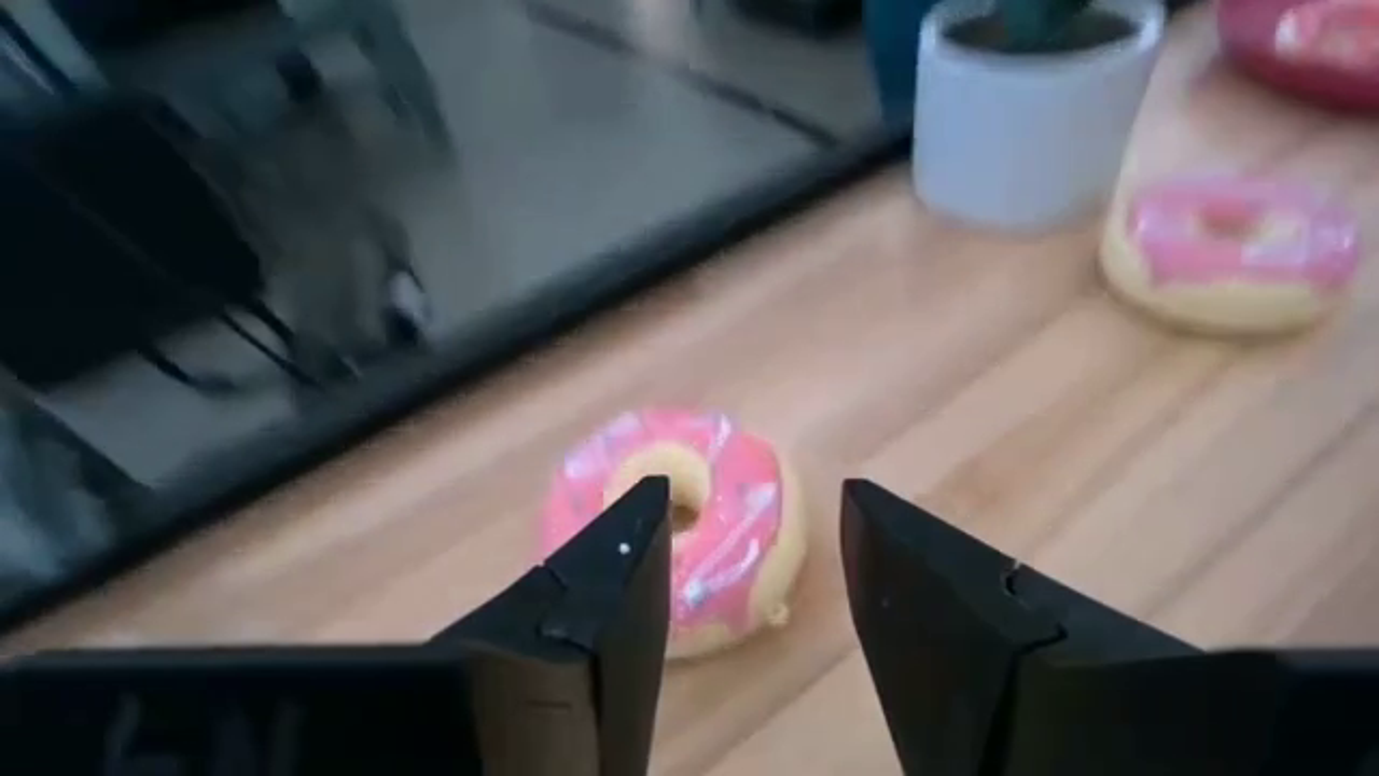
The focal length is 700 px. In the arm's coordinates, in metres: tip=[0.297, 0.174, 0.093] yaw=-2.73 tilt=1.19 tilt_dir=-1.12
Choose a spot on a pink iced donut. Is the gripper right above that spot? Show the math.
Pink iced donut: at (1229, 248)
Where the gripper would land: (781, 770)
Offset right in the picture ≈ 0.176 m
Offset up in the picture ≈ 0.150 m
Picture right, in the arm's axes = (cos(yaw), sin(yaw)) = (cos(-2.73), sin(-2.73)) = (-0.916, -0.400)
Picture up, in the arm's axes = (-sin(yaw), cos(yaw)) = (0.400, -0.916)
Move = offset right × picture right + offset up × picture up = 0.176 × (-0.916, -0.400) + 0.150 × (0.400, -0.916) = (-0.101, -0.208) m
New position = tip + move = (0.297, 0.174) + (-0.101, -0.208) = (0.196, -0.034) m
Length of the move = √((-0.101)² + (-0.208)²) = 0.231 m
Lined up (within 0.02 m)? 0.231 ≥ 0.02, so no
